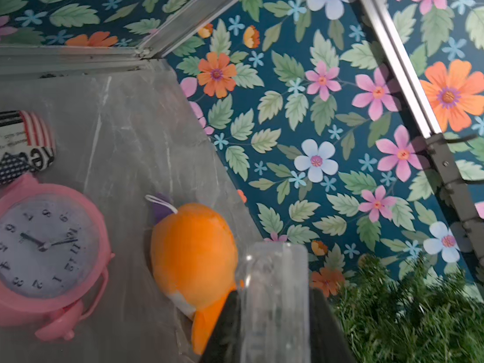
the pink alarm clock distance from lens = 24.5 centimeters
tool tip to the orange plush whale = 27.6 centimeters
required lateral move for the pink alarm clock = left
